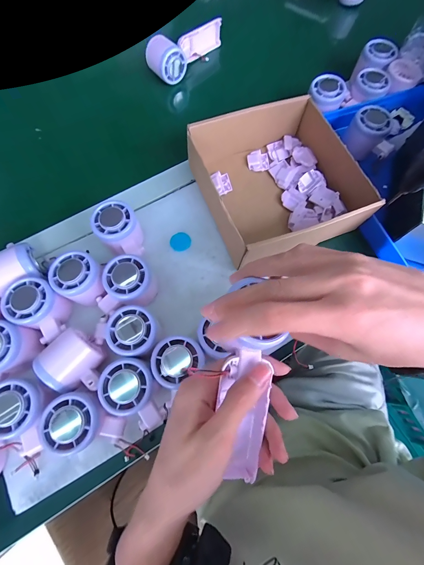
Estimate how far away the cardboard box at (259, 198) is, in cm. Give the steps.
Edges: (209, 210), (352, 156)
Physical size ≈ 22.1 cm
Apparent size = sqrt((352 - 209)^2 + (210 - 156)^2) = 153 px
Focal length ≈ 260 px
Depth = focal length * physical size / apparent size = 260 * 22.1 / 153 = 37.6 cm
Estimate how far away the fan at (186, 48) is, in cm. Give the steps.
Edges: (146, 63), (220, 42)
Physical size ≈ 14.6 cm
Apparent size = sqrt((220 - 146)^2 + (63 - 42)^2) = 77 px
Depth = focal length * physical size / apparent size = 260 * 14.6 / 77 = 49.3 cm
